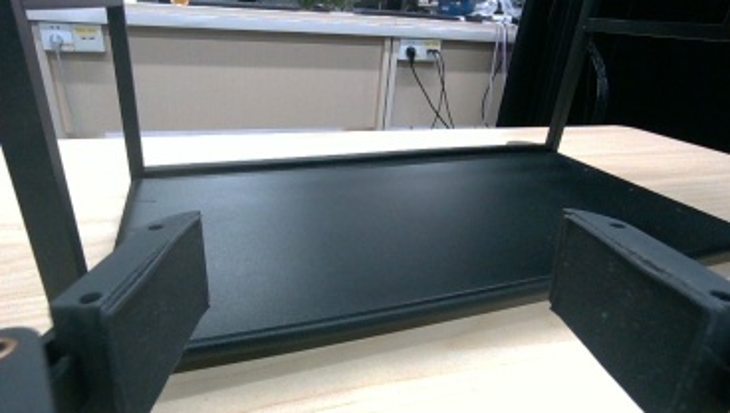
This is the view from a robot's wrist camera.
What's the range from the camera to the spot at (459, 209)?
26.6 cm.
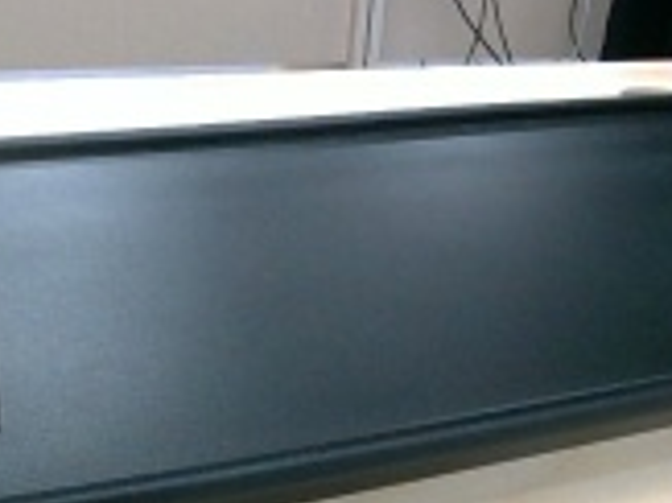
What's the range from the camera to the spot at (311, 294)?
22.4 cm.
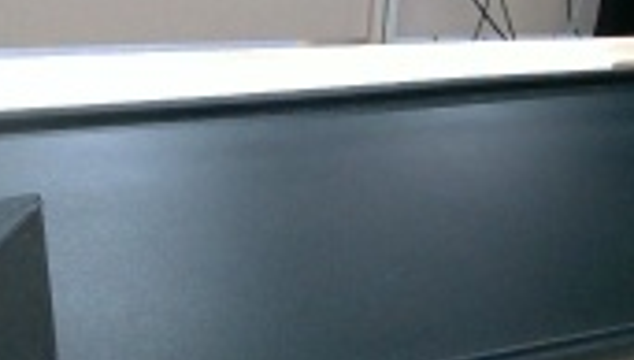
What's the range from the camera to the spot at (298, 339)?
18.5 cm.
